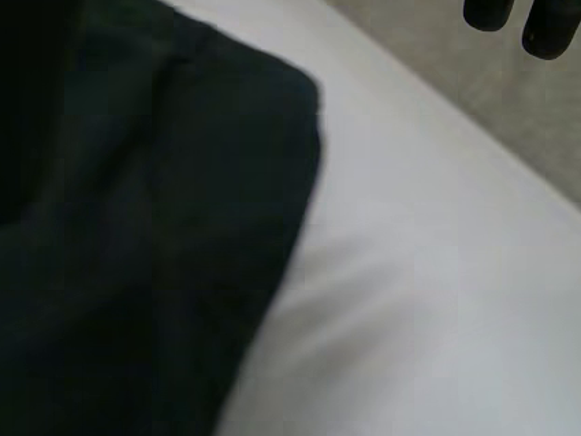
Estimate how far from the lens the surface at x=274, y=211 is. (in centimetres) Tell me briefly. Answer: In this image, the depth of the surface at x=274, y=211 is roughly 30.4 centimetres.
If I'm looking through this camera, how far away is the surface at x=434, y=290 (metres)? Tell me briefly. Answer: The surface at x=434, y=290 sits 0.335 metres from the camera.
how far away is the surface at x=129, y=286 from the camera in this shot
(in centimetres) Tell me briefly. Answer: The camera is separated from the surface at x=129, y=286 by 22.6 centimetres.
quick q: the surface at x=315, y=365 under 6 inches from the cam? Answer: no
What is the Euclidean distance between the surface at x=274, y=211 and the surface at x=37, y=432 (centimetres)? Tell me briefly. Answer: The estimated distance from the surface at x=37, y=432 to the surface at x=274, y=211 is 16.4 centimetres.
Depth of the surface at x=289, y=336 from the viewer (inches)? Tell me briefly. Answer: In camera coordinates, the surface at x=289, y=336 has a depth of 9.9 inches.
